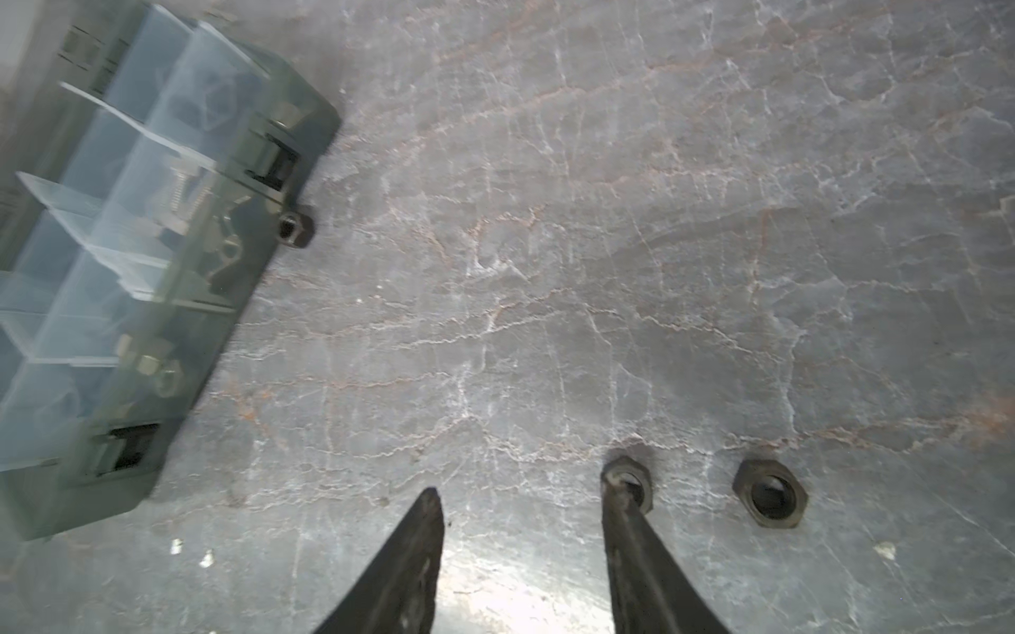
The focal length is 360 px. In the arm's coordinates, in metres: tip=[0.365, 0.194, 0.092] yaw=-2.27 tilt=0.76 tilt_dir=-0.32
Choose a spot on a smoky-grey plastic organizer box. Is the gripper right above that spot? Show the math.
Smoky-grey plastic organizer box: at (185, 128)
Where the gripper would land: (573, 457)
Error right in the picture ≈ -0.229 m
Error up in the picture ≈ 0.181 m
Picture right, in the arm's axes = (cos(yaw), sin(yaw)) = (cos(-2.27), sin(-2.27)) = (-0.644, -0.765)
Picture up, in the arm's axes = (-sin(yaw), cos(yaw)) = (0.765, -0.644)
Move = error right * picture right + error up * picture up = -0.229 * (-0.644, -0.765) + 0.181 * (0.765, -0.644) = (0.286, 0.059) m
New position = tip + move = (0.365, 0.194) + (0.286, 0.059) = (0.651, 0.253) m
Length of the move = sqrt(0.286^2 + 0.059^2) = 0.292 m
Lined up (within 0.02 m)? 0.292 >= 0.02, so no
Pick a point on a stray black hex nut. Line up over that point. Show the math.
Stray black hex nut: at (769, 492)
Where the gripper would land: (573, 457)
Error right in the picture ≈ 0.077 m
Error up in the picture ≈ -0.009 m
Picture right, in the arm's axes = (cos(yaw), sin(yaw)) = (cos(-2.27), sin(-2.27)) = (-0.644, -0.765)
Picture up, in the arm's axes = (-sin(yaw), cos(yaw)) = (0.765, -0.644)
Move = error right * picture right + error up * picture up = 0.077 * (-0.644, -0.765) + (-0.009) * (0.765, -0.644) = (-0.056, -0.053) m
New position = tip + move = (0.365, 0.194) + (-0.056, -0.053) = (0.309, 0.141) m
Length of the move = sqrt((-0.056)^2 + (-0.053)^2) = 0.077 m
Lined up to begin with (within 0.02 m)? 0.077 >= 0.02, so no
